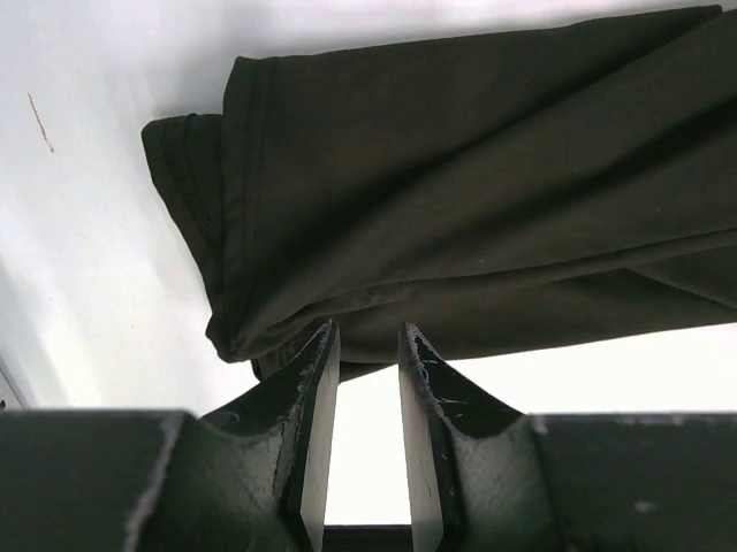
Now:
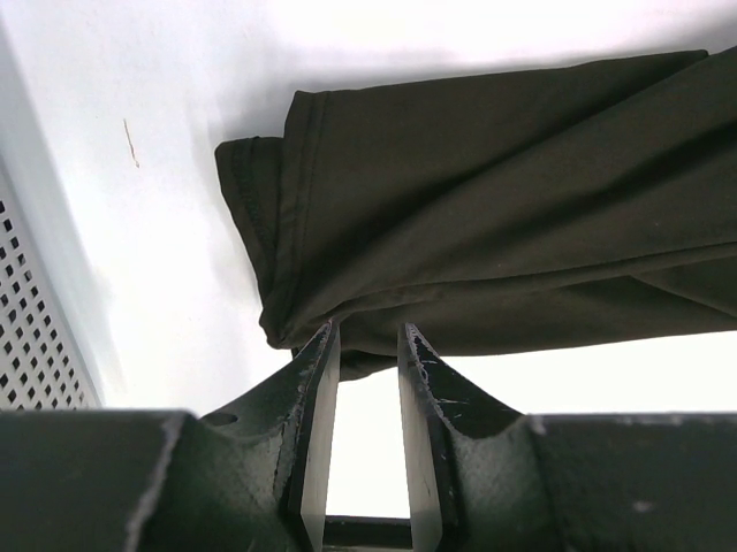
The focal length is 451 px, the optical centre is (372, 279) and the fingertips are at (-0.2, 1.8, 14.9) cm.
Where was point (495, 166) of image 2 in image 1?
[477, 146]
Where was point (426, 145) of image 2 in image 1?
[395, 122]
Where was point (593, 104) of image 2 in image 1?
[590, 71]
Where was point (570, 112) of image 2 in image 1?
[563, 81]
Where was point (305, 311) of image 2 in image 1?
[260, 318]
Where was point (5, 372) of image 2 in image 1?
out of view
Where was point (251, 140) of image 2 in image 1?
[185, 119]
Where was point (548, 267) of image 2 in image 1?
[536, 261]
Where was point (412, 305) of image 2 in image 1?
[384, 306]
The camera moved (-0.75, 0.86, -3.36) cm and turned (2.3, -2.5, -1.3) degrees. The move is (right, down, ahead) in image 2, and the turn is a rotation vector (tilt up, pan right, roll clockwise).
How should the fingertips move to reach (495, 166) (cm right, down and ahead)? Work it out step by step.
Match in image 1: (477, 146)
Lens distortion: small
Without the rotation = (477, 146) rotated by (-2.3, 2.5, 1.3) degrees = (500, 167)
Shift in x = 500 - 495 = 5 px, too small to triangulate
Depth: about 22.8 cm
Right of the camera = (x - centre x) * depth / focal length = (495 - 372) * 22.8 / 451 = 6.2 cm
Down from the camera = (y - centre y) * depth / focal length = (166 - 279) * 22.8 / 451 = -5.7 cm
From the fingertips = (right, down, depth) - fingertips = (6.2, -5.7, 22.8) - (-0.2, 1.8, 14.9) = (6.4, -7.5, 7.9) cm
Would closing now pinch that exact spot? no
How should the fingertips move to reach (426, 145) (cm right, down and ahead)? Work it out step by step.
Match in image 1: (395, 122)
Lens distortion: small
Without the rotation = (395, 122) rotated by (-2.3, 2.5, 1.3) degrees = (418, 142)
Shift in x = 418 - 426 = -8 px, too small to triangulate
Depth: about 22.9 cm
Right of the camera = (x - centre x) * depth / focal length = (426 - 372) * 22.9 / 451 = 2.7 cm
Down from the camera = (y - centre y) * depth / focal length = (145 - 279) * 22.9 / 451 = -6.8 cm
From the fingertips = (right, down, depth) - fingertips = (2.7, -6.8, 22.9) - (-0.2, 1.8, 14.9) = (2.9, -8.6, 8.0) cm
Would closing now pinch that exact spot? no
